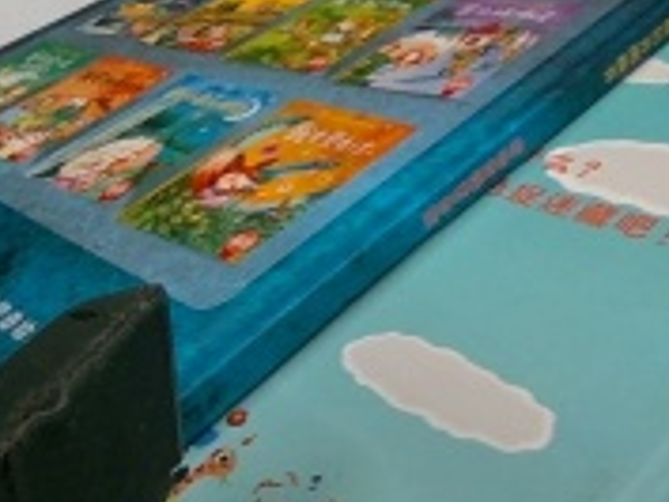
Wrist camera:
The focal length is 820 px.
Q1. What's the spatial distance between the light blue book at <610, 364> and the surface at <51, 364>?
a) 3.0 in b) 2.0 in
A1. a

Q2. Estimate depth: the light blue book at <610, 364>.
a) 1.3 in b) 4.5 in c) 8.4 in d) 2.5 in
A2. b

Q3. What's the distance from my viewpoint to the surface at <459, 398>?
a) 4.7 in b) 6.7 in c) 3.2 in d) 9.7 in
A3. a

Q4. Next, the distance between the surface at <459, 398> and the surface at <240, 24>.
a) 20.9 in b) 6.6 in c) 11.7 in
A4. b

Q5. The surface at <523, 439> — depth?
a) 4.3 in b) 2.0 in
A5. a

